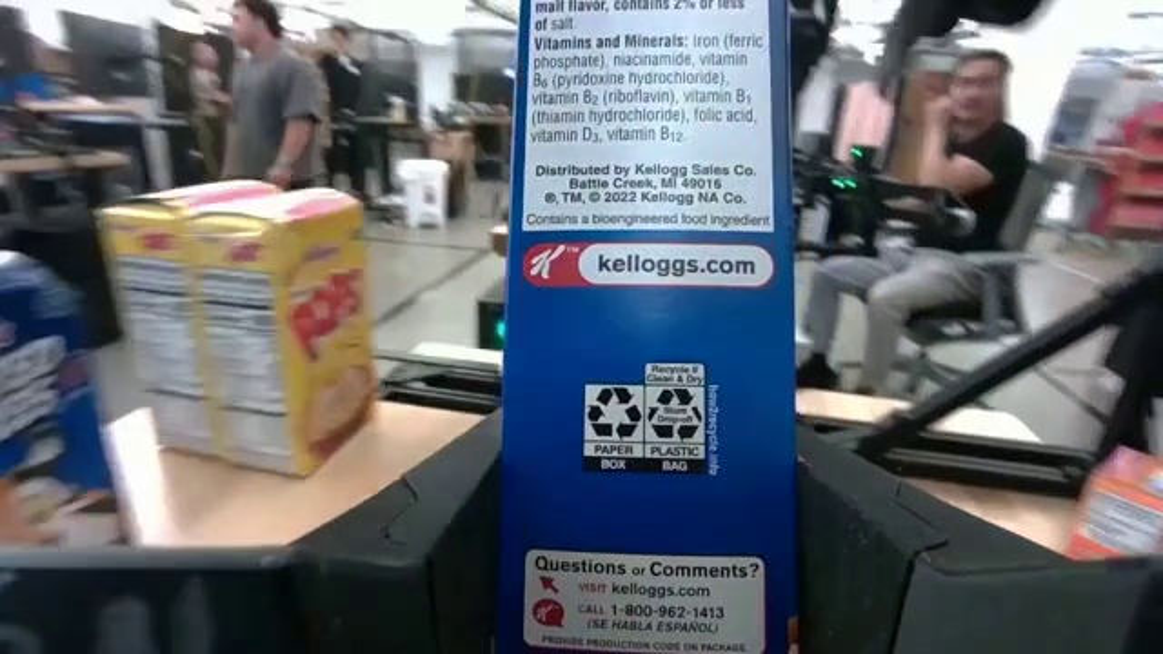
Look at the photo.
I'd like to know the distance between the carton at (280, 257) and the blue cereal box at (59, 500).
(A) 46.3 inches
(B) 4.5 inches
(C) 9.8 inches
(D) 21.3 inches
B
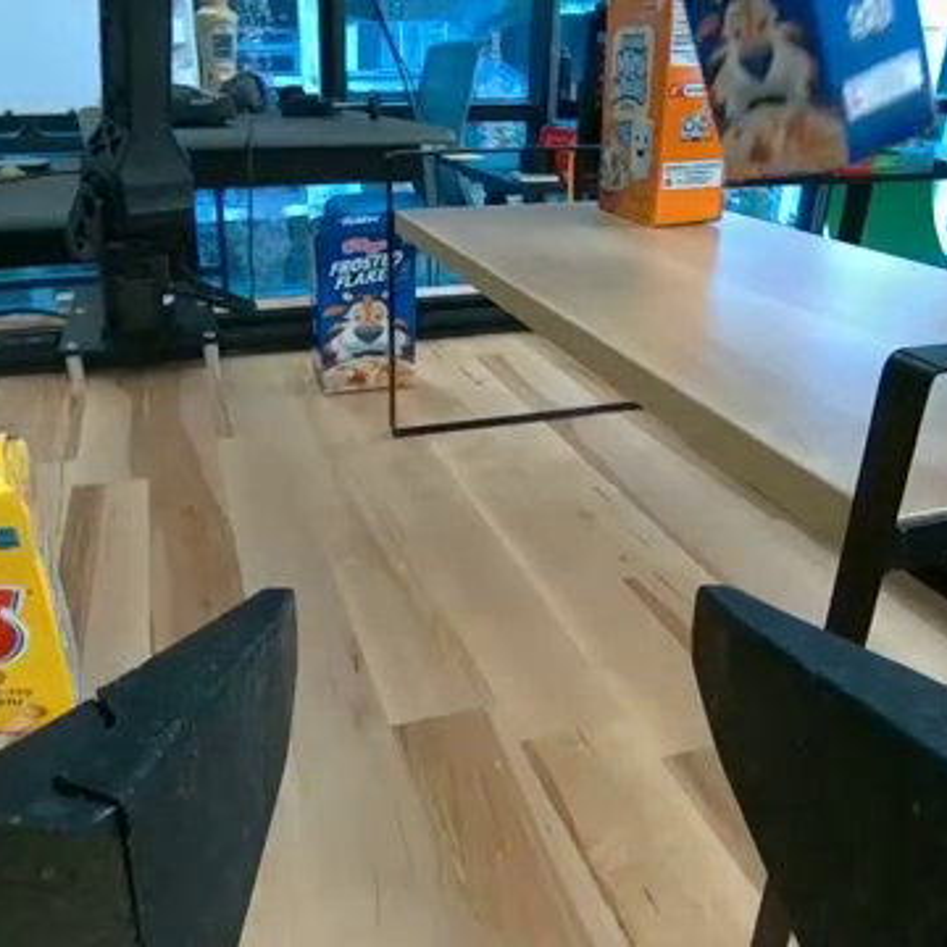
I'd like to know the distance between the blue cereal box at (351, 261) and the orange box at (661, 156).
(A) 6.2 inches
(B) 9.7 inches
B
